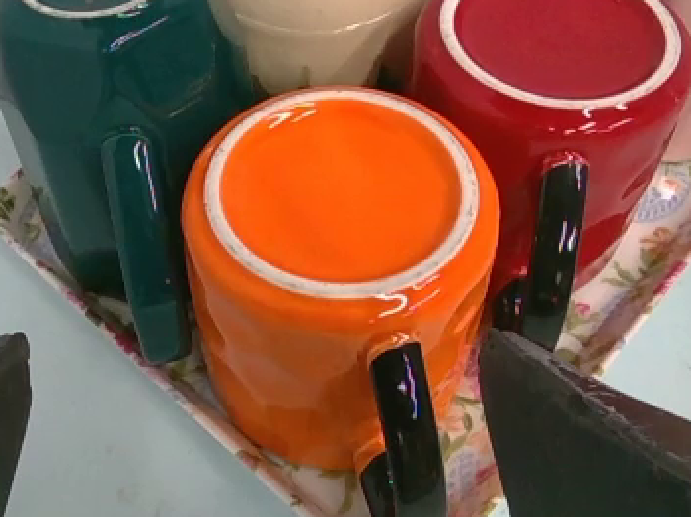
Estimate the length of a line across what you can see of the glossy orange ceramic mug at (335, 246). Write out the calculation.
Real size ~ 11.2 cm
Endpoints: (298, 462), (363, 89)
Size in the image = sqrt((363 - 298)**2 + (462 - 89)**2) = 379 px
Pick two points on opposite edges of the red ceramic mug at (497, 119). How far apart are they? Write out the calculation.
Real size ~ 7.9 cm
Endpoints: (413, 77), (642, 192)
Size in the image = sqrt((642 - 413)**2 + (192 - 77)**2) = 256 px
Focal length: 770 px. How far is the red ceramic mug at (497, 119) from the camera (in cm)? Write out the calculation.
Distance = focal length * real size / size in the image = 770 * 7.9 / 256 = 23.8 cm
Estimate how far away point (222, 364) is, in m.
0.222
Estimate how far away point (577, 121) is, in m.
0.210
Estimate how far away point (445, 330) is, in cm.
19.1
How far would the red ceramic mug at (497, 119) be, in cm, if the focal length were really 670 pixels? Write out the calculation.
Distance = focal length * real size / size in the image = 670 * 7.9 / 256 = 20.7 cm
